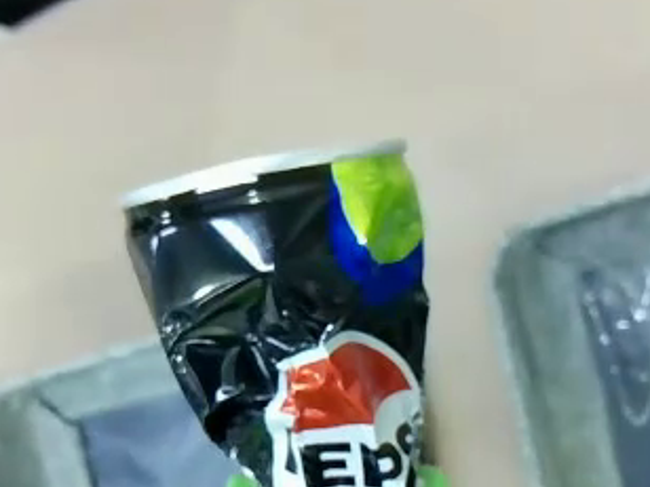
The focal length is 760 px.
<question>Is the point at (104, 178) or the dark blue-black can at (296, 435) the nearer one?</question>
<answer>The closer one is the dark blue-black can at (296, 435).</answer>
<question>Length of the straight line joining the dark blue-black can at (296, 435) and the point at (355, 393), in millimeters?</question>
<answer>11 mm</answer>
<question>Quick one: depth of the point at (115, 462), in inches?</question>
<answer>Close to 21.0 in.</answer>
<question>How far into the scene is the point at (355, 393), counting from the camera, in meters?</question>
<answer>Roughly 0.110 m.</answer>
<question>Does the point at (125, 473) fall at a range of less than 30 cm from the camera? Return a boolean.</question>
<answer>false</answer>
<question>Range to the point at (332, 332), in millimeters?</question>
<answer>Looks like 109 mm.</answer>
